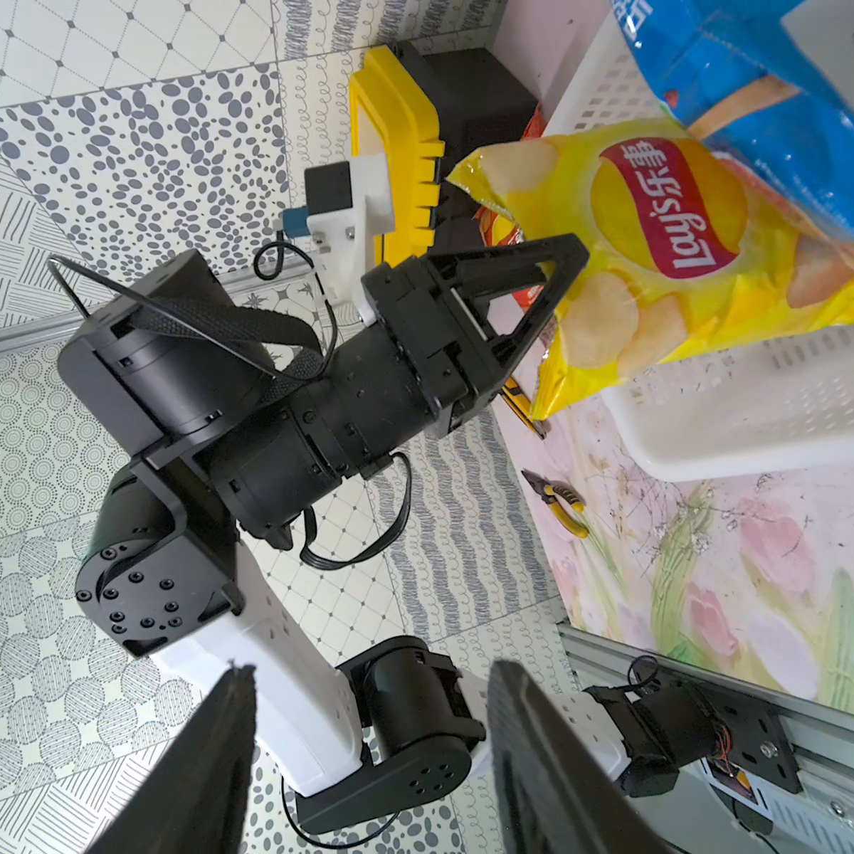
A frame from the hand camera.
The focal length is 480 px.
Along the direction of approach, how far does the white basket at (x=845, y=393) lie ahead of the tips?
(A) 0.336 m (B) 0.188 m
B
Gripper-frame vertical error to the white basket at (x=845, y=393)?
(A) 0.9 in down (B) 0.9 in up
A
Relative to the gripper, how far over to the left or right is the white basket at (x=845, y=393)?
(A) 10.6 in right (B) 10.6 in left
A
